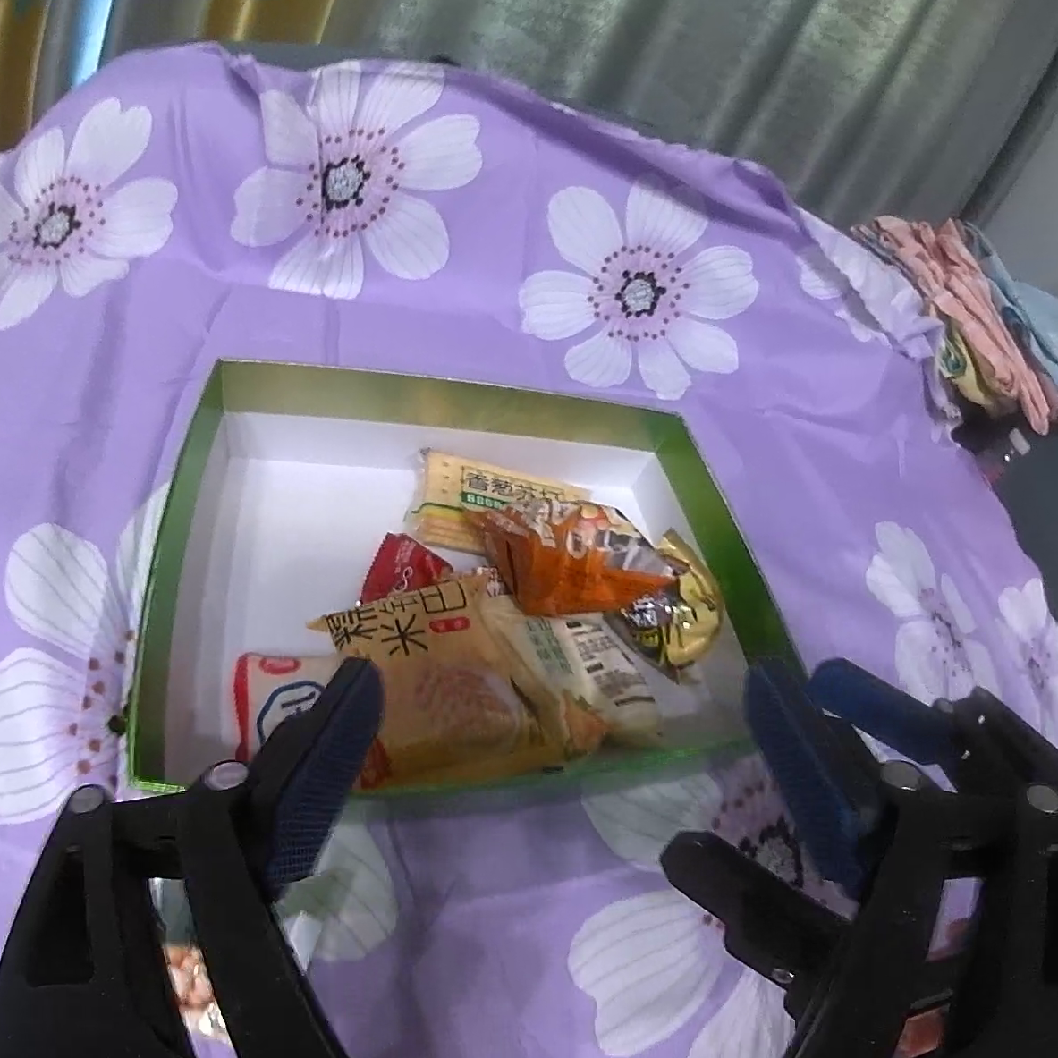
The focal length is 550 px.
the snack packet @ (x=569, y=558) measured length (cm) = 7.1
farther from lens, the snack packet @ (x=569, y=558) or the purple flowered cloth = purple flowered cloth
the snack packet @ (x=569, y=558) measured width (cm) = 5.0
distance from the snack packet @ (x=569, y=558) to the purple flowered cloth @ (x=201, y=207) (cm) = 44.5
